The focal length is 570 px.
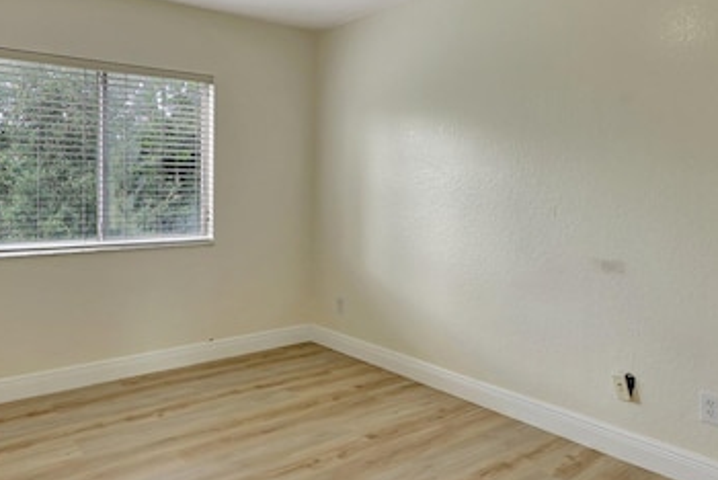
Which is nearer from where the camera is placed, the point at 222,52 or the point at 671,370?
the point at 671,370

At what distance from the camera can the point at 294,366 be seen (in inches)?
154

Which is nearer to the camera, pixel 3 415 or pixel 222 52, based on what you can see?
pixel 3 415

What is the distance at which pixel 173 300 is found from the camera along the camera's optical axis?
371cm

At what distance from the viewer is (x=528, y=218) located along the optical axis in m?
3.09

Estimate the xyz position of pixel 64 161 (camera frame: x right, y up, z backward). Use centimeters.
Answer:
(-174, 47, -315)

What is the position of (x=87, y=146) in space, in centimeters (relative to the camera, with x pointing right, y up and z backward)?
(-165, 57, -324)

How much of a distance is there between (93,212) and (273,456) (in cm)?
180

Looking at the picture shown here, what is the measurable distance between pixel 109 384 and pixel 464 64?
2.85m

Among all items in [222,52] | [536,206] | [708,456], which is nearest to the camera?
[708,456]

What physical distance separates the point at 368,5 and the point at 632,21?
1654mm

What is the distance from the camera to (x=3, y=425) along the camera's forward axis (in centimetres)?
281

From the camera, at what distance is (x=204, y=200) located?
3.87 m

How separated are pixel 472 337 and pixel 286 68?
2.30 m

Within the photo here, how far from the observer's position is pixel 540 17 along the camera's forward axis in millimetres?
2935

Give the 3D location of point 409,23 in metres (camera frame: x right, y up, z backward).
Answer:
(0.31, 1.40, -3.59)

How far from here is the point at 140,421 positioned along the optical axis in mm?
2944

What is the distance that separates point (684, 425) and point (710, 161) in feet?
3.67

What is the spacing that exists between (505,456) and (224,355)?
201 centimetres

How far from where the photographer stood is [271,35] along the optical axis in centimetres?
403

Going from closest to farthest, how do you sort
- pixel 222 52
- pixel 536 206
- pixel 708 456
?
1. pixel 708 456
2. pixel 536 206
3. pixel 222 52

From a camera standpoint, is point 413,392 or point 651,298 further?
point 413,392

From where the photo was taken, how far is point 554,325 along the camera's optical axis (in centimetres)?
304
